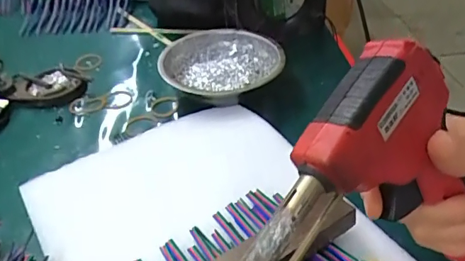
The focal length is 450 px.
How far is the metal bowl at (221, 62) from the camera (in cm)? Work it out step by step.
Endpoints: (157, 67), (285, 57)
True size ~ 13.8 cm
Size in the image = sqrt((285 - 157)**2 + (67 - 57)**2) = 128 px
Depth = focal length * true size / size in the image = 450 * 13.8 / 128 = 48.5 cm
